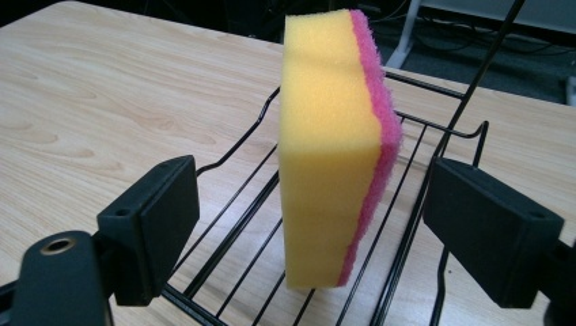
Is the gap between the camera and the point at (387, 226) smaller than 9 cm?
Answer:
no
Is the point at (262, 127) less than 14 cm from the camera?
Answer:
no
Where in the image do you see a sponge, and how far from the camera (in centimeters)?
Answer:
(333, 148), 7.3 cm
